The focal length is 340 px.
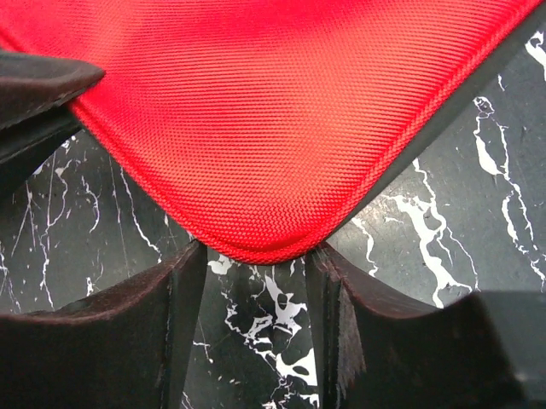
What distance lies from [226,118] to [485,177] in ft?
0.569

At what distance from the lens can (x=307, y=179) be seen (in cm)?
12.4

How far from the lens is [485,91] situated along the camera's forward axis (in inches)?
8.64

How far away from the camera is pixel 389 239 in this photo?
0.691ft

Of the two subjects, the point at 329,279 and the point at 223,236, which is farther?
the point at 223,236

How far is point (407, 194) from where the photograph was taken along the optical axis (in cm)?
21.4

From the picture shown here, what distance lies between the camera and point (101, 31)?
0.479 feet

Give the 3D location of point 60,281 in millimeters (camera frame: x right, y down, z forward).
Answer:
(-143, 50, 224)

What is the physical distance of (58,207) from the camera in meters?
0.231

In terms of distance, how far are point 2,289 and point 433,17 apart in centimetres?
29.7

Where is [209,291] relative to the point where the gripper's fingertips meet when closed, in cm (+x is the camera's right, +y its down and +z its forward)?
(-3.3, 3.7, 6.6)

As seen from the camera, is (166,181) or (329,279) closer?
(329,279)

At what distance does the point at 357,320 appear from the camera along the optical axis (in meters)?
0.064

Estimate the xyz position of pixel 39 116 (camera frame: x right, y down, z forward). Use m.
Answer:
(-0.092, -0.036, 0.130)

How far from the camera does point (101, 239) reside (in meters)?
0.226

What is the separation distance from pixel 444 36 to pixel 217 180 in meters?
0.107

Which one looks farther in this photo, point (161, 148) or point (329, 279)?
point (161, 148)

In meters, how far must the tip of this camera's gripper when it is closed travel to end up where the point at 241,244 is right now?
0.024

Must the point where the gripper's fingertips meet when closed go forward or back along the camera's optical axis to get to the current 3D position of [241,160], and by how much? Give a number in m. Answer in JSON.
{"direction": "back", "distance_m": 0.020}

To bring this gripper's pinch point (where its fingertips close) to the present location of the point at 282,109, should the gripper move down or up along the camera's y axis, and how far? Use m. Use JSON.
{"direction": "up", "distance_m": 0.055}

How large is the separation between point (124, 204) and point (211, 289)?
83 millimetres

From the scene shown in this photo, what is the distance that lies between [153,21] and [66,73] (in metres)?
0.043

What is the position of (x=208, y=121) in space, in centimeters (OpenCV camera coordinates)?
(-2.6, -3.4, 13.3)

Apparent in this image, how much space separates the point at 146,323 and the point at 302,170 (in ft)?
0.246

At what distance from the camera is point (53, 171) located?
0.236 meters
